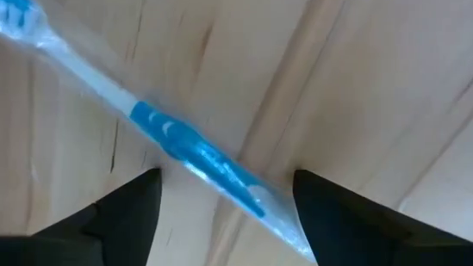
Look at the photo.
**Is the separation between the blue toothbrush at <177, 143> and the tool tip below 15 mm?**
No

